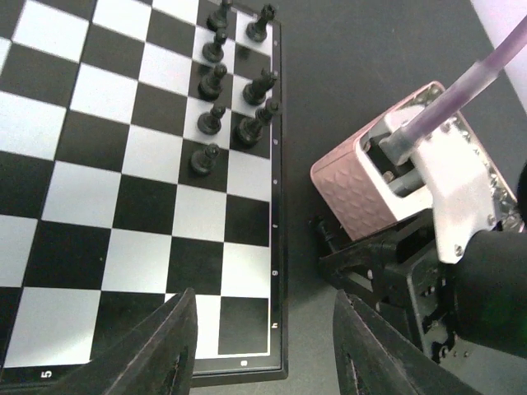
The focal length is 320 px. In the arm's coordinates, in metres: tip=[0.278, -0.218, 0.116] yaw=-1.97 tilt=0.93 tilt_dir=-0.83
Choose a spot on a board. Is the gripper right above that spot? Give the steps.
Board: at (112, 226)
Where the gripper would land: (182, 316)
Error right in the image ≈ -0.042 m
Error up in the image ≈ 0.044 m
Image right, in the arm's axes = (cos(yaw), sin(yaw)) = (cos(-1.97), sin(-1.97)) = (-0.389, -0.921)
Image up, in the arm's axes = (-sin(yaw), cos(yaw)) = (0.921, -0.389)
Move = error right · image right + error up · image up = -0.042 · (-0.389, -0.921) + 0.044 · (0.921, -0.389) = (0.057, 0.022) m
New position = tip + move = (0.278, -0.218) + (0.057, 0.022) = (0.335, -0.196) m
Distance to move = √(0.057² + 0.022²) = 0.061 m
Lined up (within 0.02 m)? 0.061 ≥ 0.02, so no
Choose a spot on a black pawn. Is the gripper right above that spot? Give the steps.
Black pawn: at (209, 121)
Where the gripper would land: (182, 316)
Error right in the image ≈ 0.002 m
Error up in the image ≈ 0.118 m
Image right, in the arm's axes = (cos(yaw), sin(yaw)) = (cos(-1.97), sin(-1.97)) = (-0.389, -0.921)
Image up, in the arm's axes = (-sin(yaw), cos(yaw)) = (0.921, -0.389)
Move = error right · image right + error up · image up = 0.002 · (-0.389, -0.921) + 0.118 · (0.921, -0.389) = (0.108, -0.048) m
New position = tip + move = (0.278, -0.218) + (0.108, -0.048) = (0.386, -0.266) m
Distance to move = √(0.108² + (-0.048)²) = 0.118 m
Lined up (within 0.02 m)? 0.118 ≥ 0.02, so no
